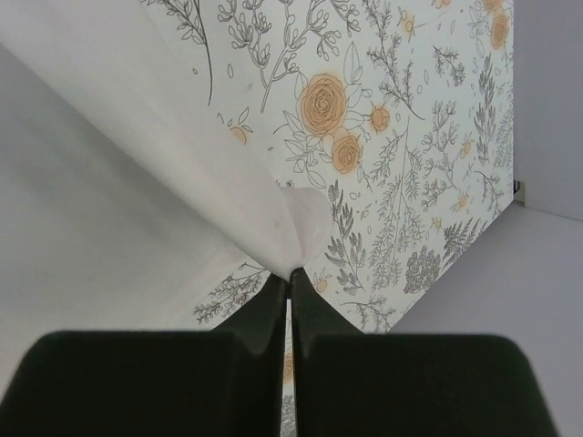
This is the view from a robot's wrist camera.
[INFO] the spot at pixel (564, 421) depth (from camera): 29.3 cm
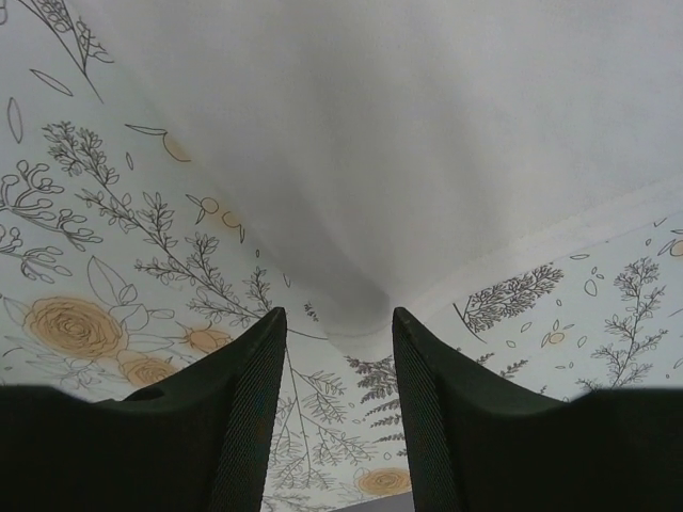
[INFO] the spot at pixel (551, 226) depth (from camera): 15.7 cm
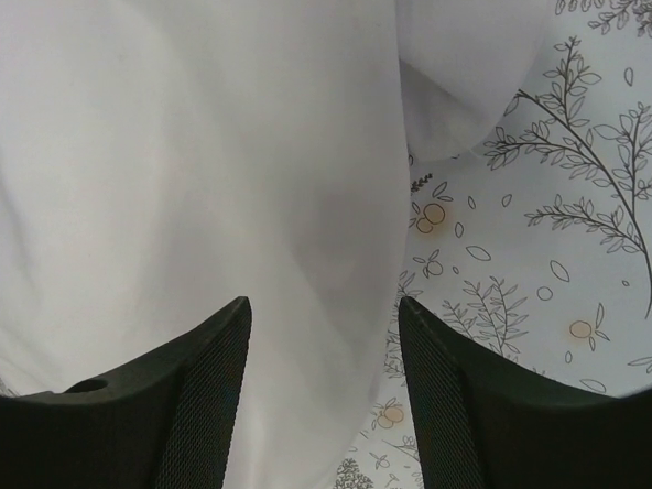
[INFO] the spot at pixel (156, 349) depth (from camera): 9.8 cm
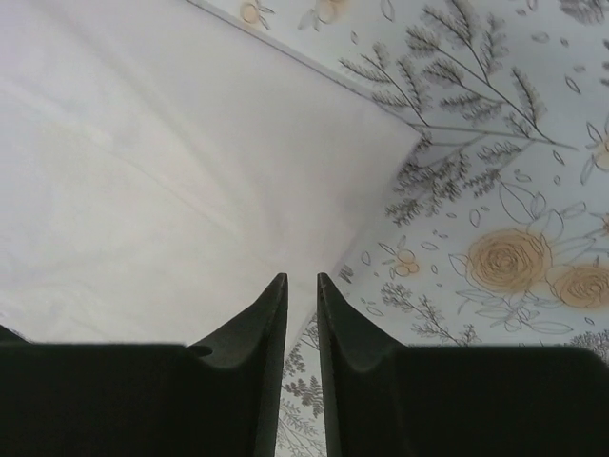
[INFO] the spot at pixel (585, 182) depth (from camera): 16.7 cm
